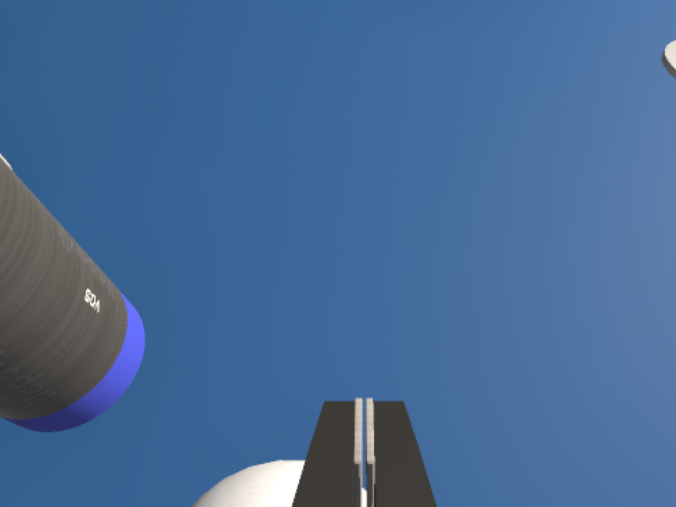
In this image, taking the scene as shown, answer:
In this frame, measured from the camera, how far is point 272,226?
0.213m

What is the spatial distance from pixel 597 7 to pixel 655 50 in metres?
0.038

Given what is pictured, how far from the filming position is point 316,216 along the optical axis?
213mm

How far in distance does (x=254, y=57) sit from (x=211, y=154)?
0.201ft

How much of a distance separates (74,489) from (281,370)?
0.069 metres

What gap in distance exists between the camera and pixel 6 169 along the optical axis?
0.129m

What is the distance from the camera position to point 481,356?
7.05 inches

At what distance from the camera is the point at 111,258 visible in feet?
0.694

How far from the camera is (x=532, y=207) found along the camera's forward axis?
0.678 ft

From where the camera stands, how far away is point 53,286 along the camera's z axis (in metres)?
0.141

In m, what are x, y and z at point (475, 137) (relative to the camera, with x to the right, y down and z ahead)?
(0.057, -0.048, 0.227)

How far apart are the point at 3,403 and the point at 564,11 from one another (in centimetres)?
27.6

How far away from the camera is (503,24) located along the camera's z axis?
0.860 ft

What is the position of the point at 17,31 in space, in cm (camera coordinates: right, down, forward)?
(-16.5, -11.5, 29.1)

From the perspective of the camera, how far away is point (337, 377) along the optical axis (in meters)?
0.180

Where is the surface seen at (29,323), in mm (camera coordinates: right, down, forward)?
(-74, 17, 137)
